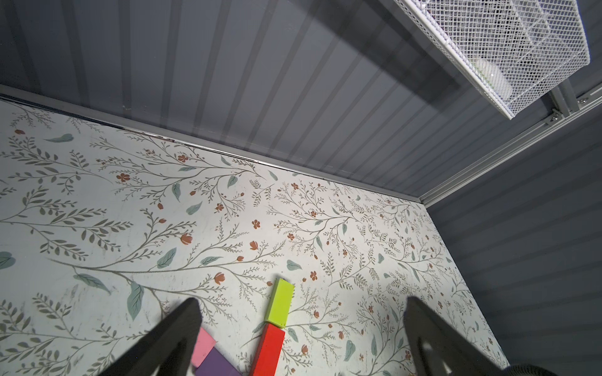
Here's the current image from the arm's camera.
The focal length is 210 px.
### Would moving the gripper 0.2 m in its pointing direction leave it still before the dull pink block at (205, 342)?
No.

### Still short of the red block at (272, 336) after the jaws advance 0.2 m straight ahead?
No.

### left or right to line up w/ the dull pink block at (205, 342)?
Left, as far as I can tell.

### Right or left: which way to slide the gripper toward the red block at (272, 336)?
Left, that's it.

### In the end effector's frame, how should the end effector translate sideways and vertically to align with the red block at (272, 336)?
It's 0.039 m to the left and 0.218 m down.

